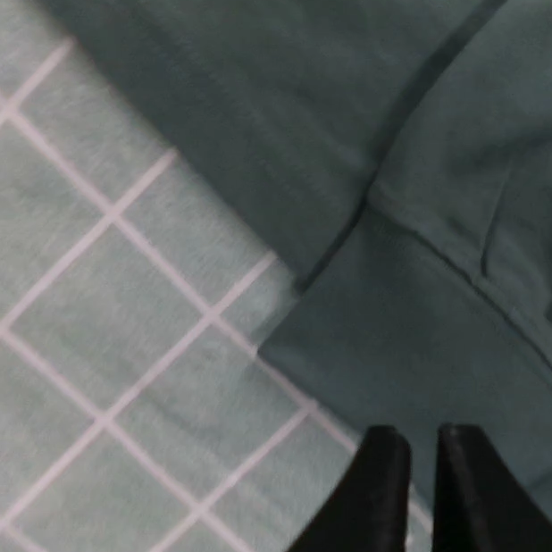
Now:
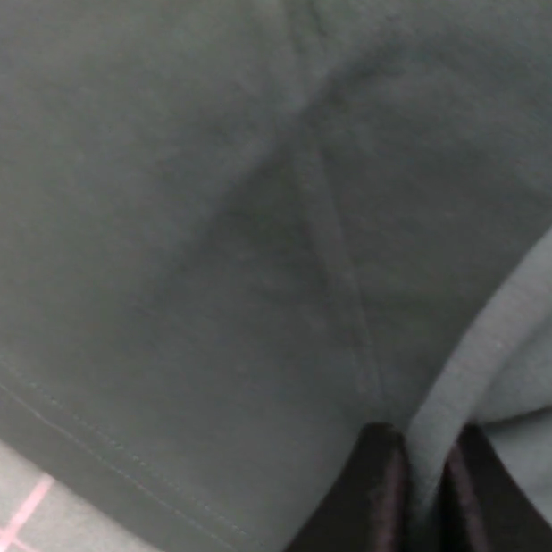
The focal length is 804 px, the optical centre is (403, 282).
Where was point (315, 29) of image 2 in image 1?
out of view
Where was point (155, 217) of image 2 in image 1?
out of view
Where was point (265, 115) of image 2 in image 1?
out of view
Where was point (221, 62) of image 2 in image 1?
out of view
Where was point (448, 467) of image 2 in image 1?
on the gripper
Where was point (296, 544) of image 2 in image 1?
on the gripper
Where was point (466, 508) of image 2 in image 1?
on the gripper
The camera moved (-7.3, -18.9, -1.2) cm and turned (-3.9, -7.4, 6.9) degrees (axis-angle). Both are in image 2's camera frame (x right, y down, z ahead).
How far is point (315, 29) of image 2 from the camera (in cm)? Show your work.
In image 1: out of view, so can't triangulate
Estimated depth ≈ 17.5 cm
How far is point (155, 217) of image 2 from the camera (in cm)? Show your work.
In image 1: out of view, so can't triangulate
Estimated depth ≈ 19.2 cm
